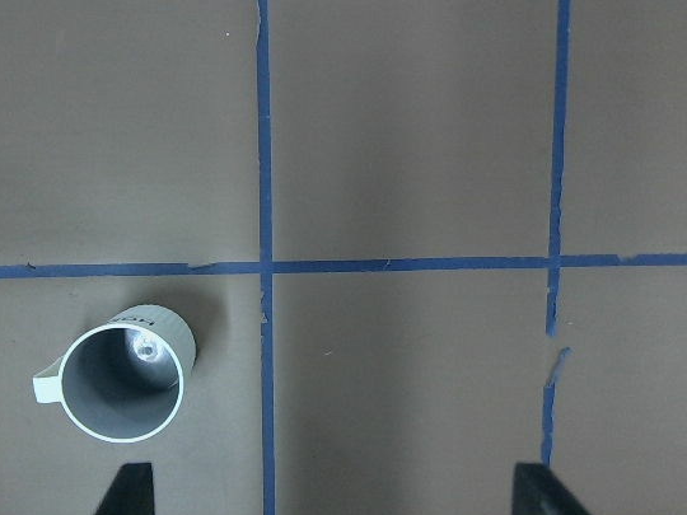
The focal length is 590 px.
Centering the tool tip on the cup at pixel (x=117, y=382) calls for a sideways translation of 15.0 cm left.
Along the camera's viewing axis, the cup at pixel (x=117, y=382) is 48.3 cm out.
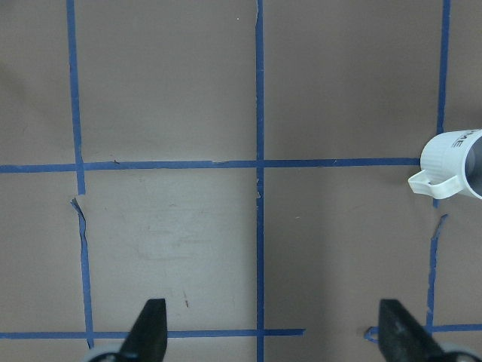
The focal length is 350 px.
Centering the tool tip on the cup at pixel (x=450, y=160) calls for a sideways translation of 22.1 cm right.
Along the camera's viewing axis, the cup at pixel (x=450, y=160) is 39.5 cm out.
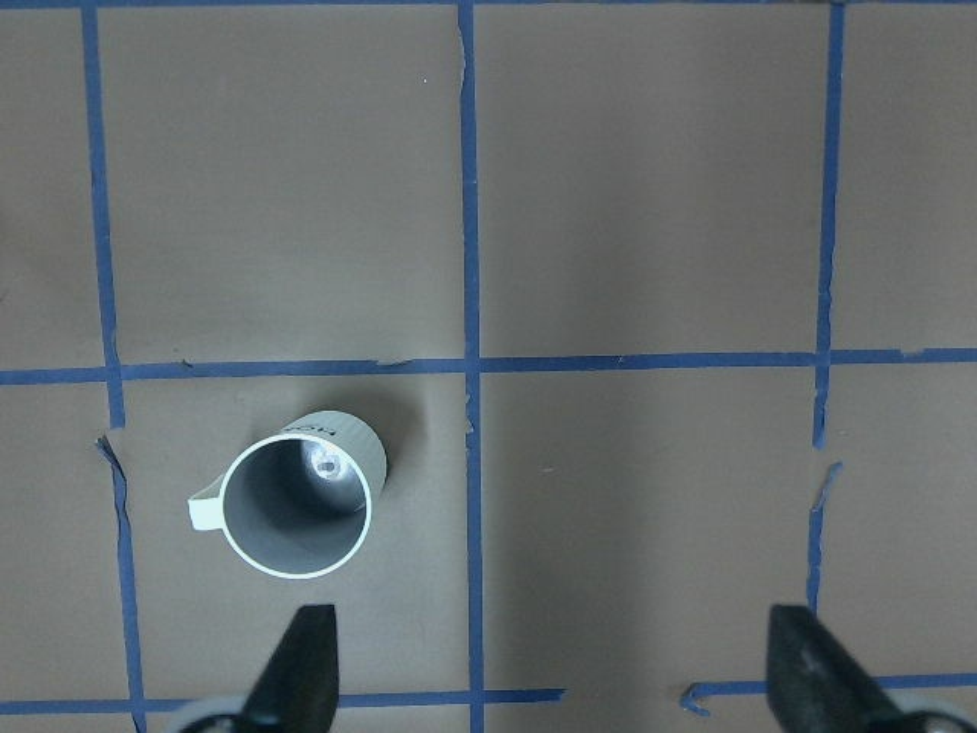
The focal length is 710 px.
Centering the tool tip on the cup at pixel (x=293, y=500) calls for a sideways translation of 15.0 cm left.
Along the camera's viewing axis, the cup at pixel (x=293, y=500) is 48.2 cm out.
